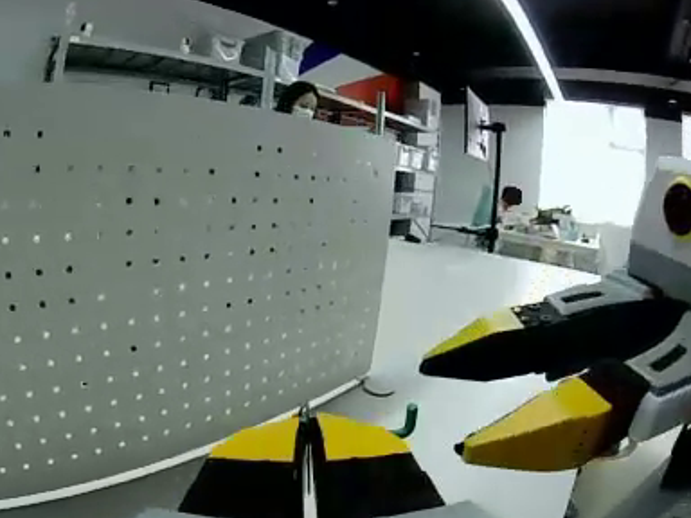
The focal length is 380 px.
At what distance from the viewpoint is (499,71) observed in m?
4.569

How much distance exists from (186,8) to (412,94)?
3.337 metres

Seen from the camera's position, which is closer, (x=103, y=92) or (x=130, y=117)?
(x=103, y=92)

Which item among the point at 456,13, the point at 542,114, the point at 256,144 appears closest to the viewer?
the point at 256,144

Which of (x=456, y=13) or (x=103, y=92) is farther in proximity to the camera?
(x=456, y=13)

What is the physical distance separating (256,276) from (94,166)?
196 mm

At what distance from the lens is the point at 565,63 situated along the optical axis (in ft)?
13.020

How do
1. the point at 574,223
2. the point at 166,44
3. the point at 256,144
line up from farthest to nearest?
the point at 574,223, the point at 166,44, the point at 256,144

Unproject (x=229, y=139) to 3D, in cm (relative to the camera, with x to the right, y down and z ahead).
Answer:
(-10.4, -10.8, 32.2)

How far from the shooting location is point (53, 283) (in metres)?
0.224

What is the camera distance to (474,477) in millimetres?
372

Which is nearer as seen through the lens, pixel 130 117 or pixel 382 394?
pixel 130 117

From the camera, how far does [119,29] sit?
206.3cm

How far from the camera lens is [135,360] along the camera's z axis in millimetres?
292

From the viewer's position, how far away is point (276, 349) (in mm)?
426

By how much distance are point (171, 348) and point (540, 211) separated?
4009mm

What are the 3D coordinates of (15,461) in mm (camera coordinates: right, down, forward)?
(-281, 188, 203)

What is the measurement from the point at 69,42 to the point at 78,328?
2.122 metres

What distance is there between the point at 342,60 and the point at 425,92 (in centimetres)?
151.1

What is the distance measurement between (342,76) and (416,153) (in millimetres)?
1294

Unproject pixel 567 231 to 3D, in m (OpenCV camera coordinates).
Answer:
(2.253, -0.247, 3.373)

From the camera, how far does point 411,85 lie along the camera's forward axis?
4885 mm

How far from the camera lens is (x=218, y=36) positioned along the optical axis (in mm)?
2213
